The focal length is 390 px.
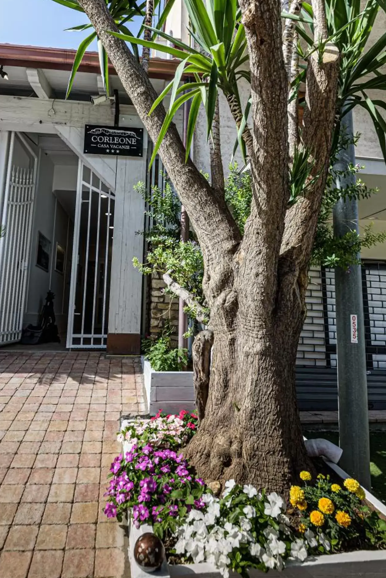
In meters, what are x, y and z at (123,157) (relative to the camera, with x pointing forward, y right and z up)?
(5.25, -0.97, 1.85)

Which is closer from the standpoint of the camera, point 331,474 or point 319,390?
point 331,474

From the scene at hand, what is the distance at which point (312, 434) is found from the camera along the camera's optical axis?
4.55 meters

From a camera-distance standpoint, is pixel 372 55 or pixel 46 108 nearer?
pixel 372 55

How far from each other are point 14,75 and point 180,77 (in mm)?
4496

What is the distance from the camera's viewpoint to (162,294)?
4.92m

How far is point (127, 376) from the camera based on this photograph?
420 centimetres

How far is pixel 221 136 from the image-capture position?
516cm

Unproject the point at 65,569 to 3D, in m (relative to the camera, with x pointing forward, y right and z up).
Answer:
(1.87, -0.60, -1.29)

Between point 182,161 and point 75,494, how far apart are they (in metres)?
2.05

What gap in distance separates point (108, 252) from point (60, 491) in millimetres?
3796

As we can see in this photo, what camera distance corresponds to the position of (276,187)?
5.66 ft

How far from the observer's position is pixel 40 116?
5.13 m

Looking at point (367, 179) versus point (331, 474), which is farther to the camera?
point (367, 179)

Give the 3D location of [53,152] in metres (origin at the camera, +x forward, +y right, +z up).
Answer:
(7.11, -2.68, 2.63)

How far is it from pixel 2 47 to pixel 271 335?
4781 mm

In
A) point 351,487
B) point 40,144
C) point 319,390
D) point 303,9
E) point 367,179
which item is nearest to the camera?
point 351,487

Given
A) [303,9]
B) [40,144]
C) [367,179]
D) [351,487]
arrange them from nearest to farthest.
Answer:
[351,487] < [303,9] < [367,179] < [40,144]

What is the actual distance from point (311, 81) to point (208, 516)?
2.13 m

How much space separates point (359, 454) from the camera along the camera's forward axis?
9.73ft

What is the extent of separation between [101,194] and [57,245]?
13.2 feet

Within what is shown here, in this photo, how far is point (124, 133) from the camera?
5.24m

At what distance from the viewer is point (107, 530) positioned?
7.03 ft
